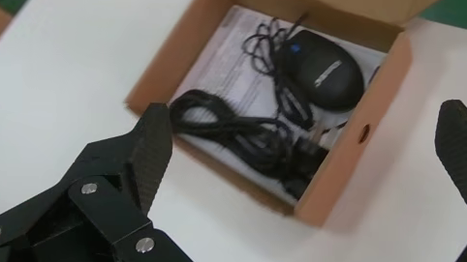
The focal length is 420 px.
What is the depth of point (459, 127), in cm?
13.1
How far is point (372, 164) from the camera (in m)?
0.380
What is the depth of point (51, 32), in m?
0.677
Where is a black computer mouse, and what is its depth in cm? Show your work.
Location: (322, 69)
Endpoints: (302, 91), (344, 49)
Size in the image = sqrt((344 - 302)**2 + (91 - 49)**2) = 59 px
Real size ~ 5.6 cm
Depth = focal length * real size / size in the image = 420 * 5.6 / 59 = 39.9 cm
